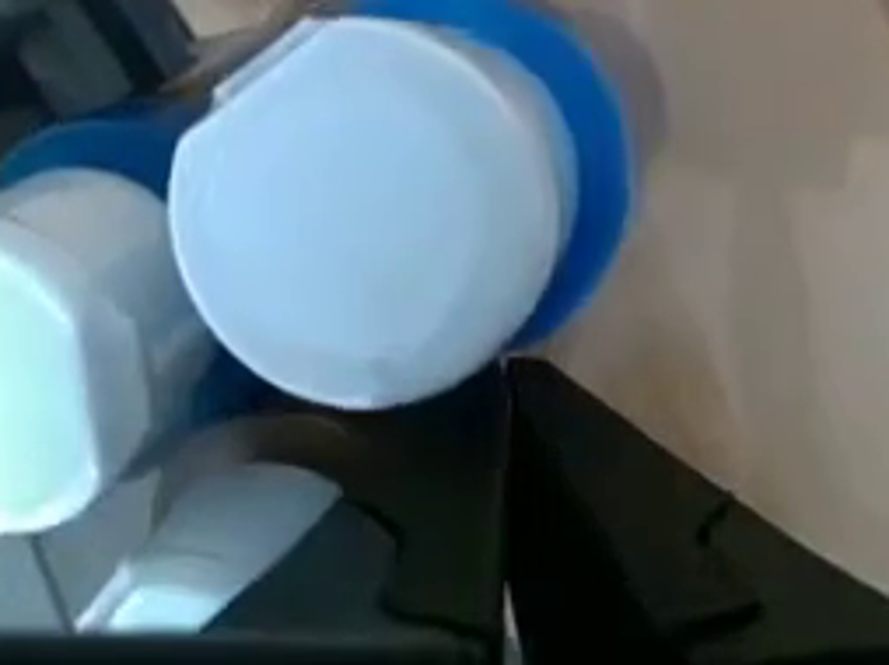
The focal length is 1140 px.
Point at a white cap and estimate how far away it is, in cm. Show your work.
Location: (376, 162)
Endpoints: (252, 365), (488, 51)
Apparent span = sqrt((488 - 252)**2 + (365 - 51)**2) = 393 px
Actual span ~ 3.0 cm
Depth = focal length * actual span / apparent span = 1140 * 3.0 / 393 = 8.7 cm
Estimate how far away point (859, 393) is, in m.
0.176
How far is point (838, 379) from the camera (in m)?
0.176
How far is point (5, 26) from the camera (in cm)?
19.7
